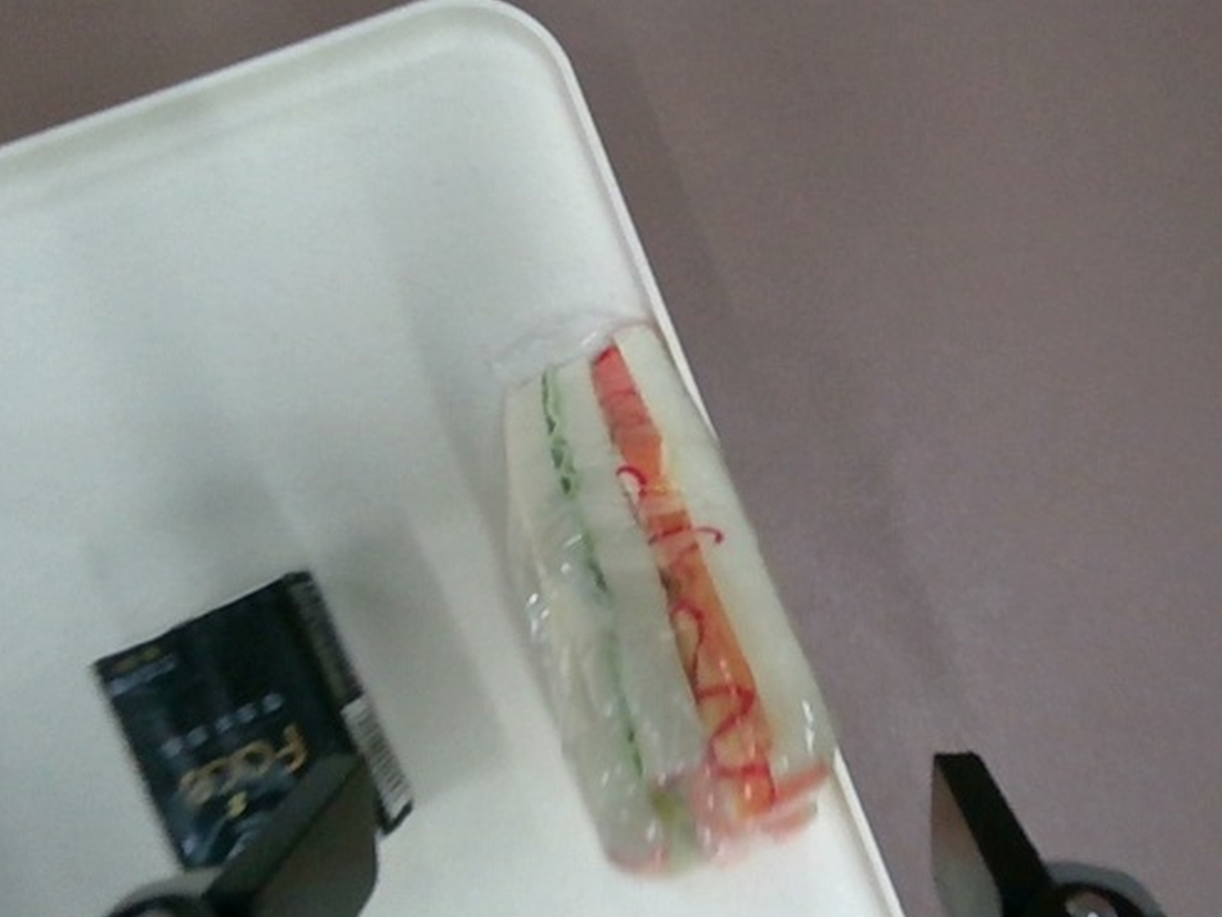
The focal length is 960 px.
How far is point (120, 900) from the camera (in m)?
0.27
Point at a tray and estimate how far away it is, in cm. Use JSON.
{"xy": [217, 336], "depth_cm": 28.2}
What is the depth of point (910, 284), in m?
0.30
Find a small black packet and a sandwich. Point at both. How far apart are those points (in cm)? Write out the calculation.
Small black packet: pixel (242, 719), depth ≈ 24.7 cm
Sandwich: pixel (664, 612), depth ≈ 24.5 cm
Gap across the image ≈ 11.4 cm
Depth gap = 24.7 − 24.5 = 0.2 cm
Straight-line distance = √(gap across the image² + depth gap²) = √(11.4² + 0.2²) = 11.4 cm
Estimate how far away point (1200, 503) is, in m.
0.30
